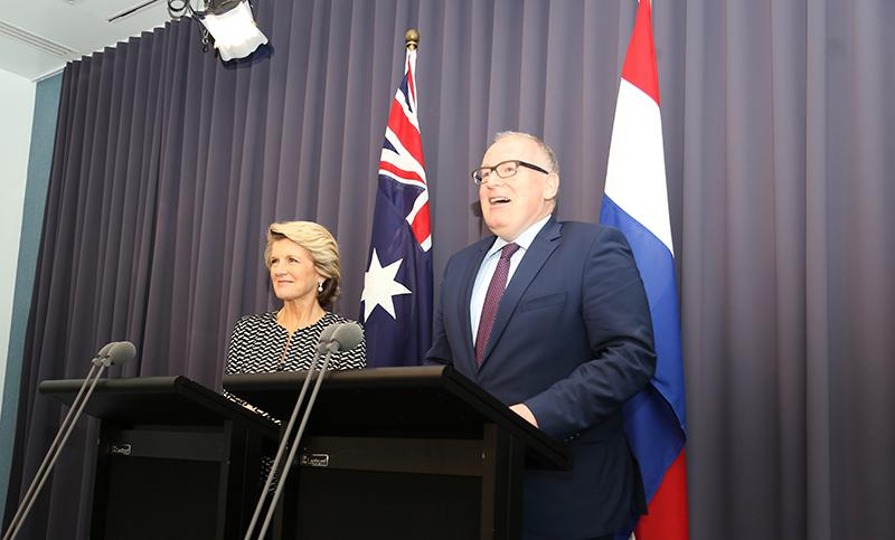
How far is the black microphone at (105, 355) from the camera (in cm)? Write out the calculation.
Edges: (109, 342), (108, 366)
Actual size across the line of sight ≈ 5.8 cm
Size in pixels = sqrt((109 - 108)^2 + (366 - 342)^2) = 24 px
Focal length ≈ 910 px
Distance = focal length * actual size / size in pixels = 910 * 5.8 / 24 = 219.9 cm
